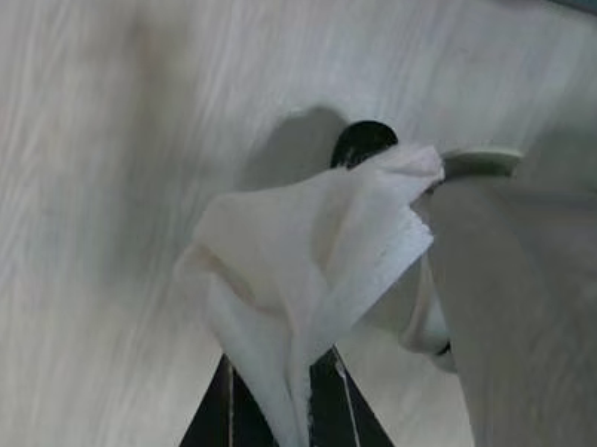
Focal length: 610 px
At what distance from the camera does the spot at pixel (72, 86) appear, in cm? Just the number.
56
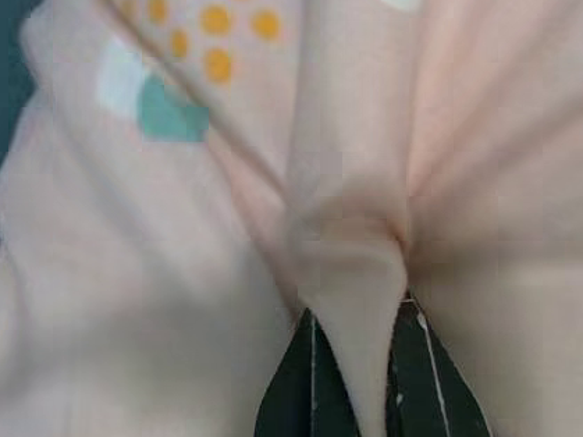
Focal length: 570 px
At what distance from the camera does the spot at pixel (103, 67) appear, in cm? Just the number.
11
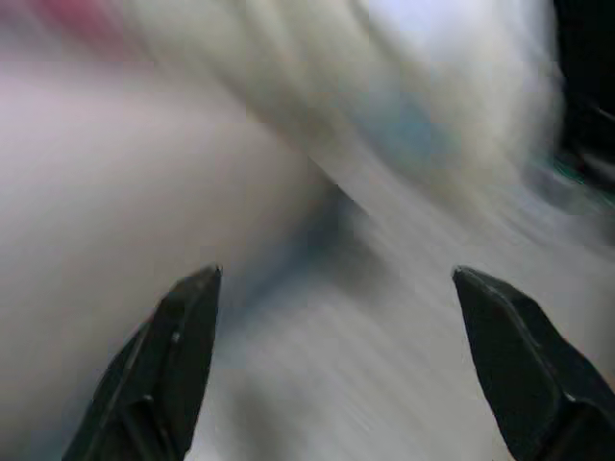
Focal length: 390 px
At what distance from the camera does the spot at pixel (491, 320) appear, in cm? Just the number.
9
